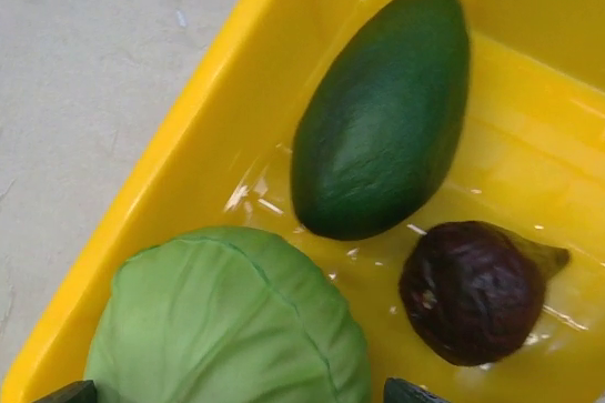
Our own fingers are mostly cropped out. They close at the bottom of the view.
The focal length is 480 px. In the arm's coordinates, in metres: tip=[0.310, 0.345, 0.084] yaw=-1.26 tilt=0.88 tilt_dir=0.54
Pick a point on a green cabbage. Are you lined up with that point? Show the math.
Green cabbage: at (229, 356)
Where the gripper would land if lowered vertically: (238, 389)
Gap right in the picture ≈ 0.004 m
Gap up in the picture ≈ 0.011 m
Picture right, in the arm's axes = (cos(yaw), sin(yaw)) = (cos(-1.26), sin(-1.26)) = (0.306, -0.952)
Picture up, in the arm's axes = (-sin(yaw), cos(yaw)) = (0.952, 0.306)
Move = gap right × picture right + gap up × picture up = 0.004 × (0.306, -0.952) + 0.011 × (0.952, 0.306) = (0.012, 0.000) m
Target = tip + move = (0.310, 0.345) + (0.012, 0.000) = (0.322, 0.345) m
Length of the move = √(0.012² + 0.000²) = 0.012 m
Lined up (within 0.02 m)? 0.012 < 0.02, so yes
